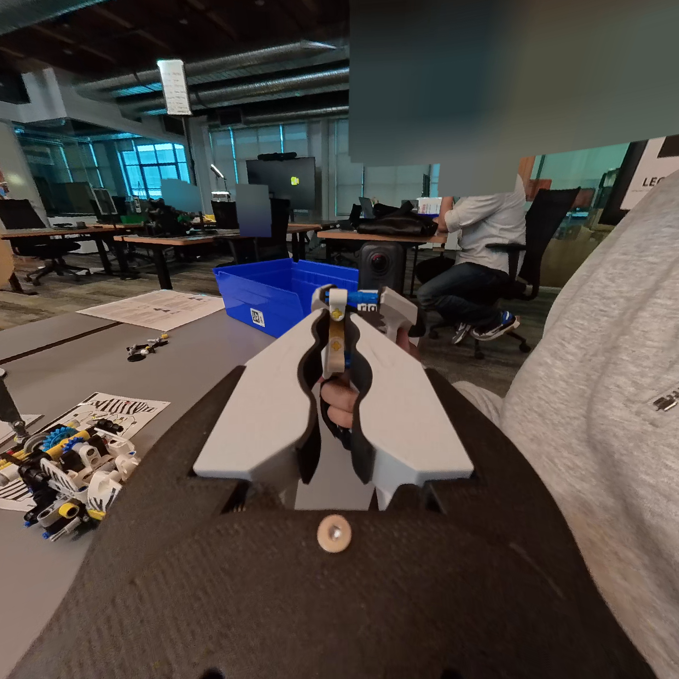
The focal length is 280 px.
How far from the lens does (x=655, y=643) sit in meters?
0.095

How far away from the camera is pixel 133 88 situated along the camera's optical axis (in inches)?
193.69

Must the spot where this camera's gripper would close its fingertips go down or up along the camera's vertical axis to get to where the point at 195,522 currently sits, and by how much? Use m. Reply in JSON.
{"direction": "down", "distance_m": 0.050}

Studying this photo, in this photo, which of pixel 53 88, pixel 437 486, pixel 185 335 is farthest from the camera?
pixel 53 88

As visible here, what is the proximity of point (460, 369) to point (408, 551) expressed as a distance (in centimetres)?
194.3

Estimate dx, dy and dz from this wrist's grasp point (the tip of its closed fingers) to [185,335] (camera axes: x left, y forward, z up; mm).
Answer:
(289, 381, -6)

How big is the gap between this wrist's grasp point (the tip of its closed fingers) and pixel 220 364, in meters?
0.341

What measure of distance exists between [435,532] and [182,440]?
0.060m

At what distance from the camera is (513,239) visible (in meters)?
1.685

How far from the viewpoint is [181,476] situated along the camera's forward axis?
0.206ft

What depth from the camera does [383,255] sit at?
0.938ft

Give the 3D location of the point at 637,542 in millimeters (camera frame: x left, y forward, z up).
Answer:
(-114, 109, -78)

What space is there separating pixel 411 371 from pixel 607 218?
605 millimetres

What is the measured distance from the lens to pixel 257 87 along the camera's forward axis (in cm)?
475.9

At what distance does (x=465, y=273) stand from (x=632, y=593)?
182.9 centimetres

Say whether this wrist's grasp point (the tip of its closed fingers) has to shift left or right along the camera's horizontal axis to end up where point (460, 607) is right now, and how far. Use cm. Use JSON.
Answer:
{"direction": "right", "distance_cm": 1.8}

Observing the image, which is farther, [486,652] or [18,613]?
[18,613]

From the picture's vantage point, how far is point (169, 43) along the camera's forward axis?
4.281 m

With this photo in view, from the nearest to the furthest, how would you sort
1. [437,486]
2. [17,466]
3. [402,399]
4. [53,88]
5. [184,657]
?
1. [184,657]
2. [437,486]
3. [402,399]
4. [17,466]
5. [53,88]

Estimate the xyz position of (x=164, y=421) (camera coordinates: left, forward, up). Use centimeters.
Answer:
(19.6, 31.9, -9.1)

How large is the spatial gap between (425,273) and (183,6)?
15.281 feet

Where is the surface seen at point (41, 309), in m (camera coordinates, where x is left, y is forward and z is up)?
(2.902, 2.774, 0.294)

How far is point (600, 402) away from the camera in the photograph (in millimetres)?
153

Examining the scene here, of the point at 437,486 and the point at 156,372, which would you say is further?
the point at 156,372

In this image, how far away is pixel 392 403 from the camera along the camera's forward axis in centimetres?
8.2

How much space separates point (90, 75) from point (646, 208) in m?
8.006

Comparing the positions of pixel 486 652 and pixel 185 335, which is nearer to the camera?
pixel 486 652
